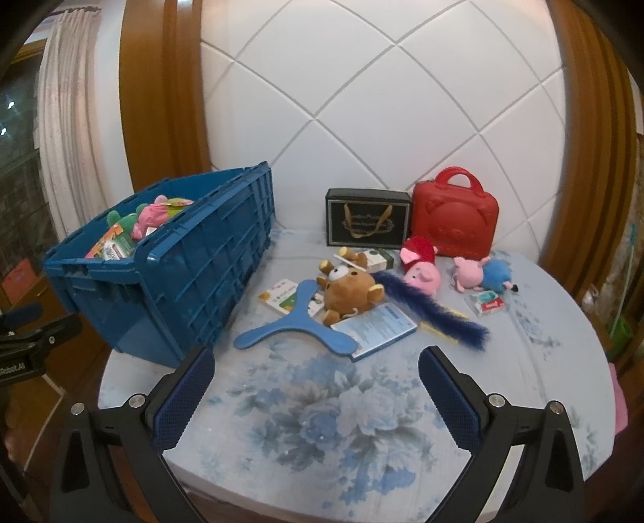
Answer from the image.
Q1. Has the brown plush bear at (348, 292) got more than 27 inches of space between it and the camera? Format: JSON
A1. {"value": false}

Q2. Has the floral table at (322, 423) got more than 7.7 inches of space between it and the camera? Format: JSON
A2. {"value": true}

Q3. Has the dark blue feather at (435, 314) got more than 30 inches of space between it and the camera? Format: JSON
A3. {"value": false}

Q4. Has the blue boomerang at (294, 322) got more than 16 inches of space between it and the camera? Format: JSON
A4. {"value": true}

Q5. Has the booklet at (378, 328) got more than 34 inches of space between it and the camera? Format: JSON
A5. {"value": false}

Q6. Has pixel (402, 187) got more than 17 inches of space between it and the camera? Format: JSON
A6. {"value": true}

